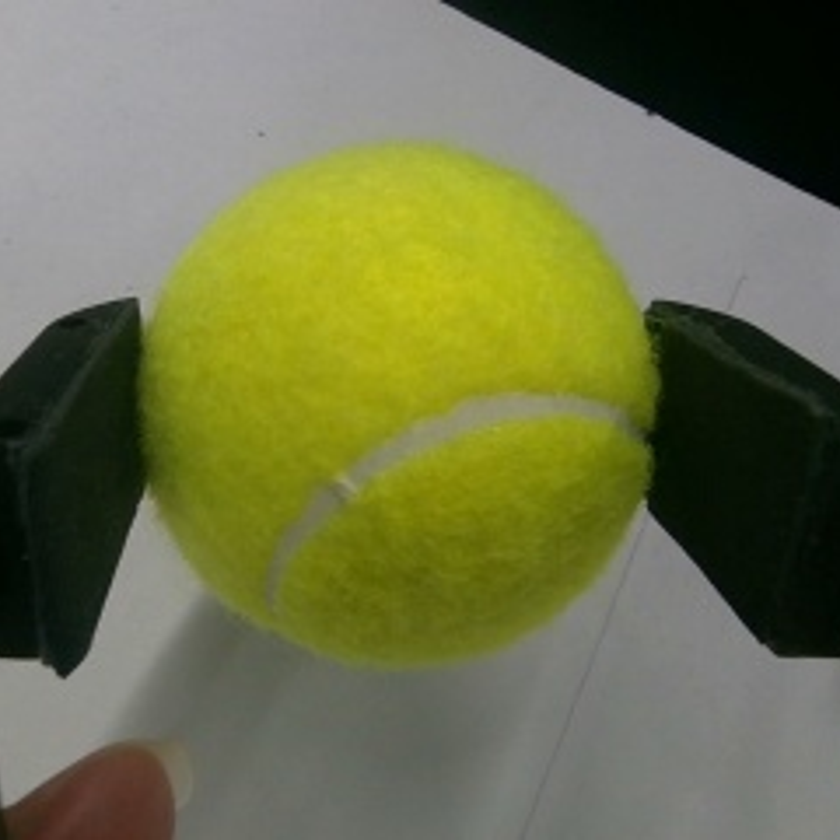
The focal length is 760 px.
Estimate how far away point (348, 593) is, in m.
0.072
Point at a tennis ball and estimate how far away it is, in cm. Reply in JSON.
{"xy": [400, 376], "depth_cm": 6.6}
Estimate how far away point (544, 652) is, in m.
0.164
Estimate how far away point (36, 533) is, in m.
0.072
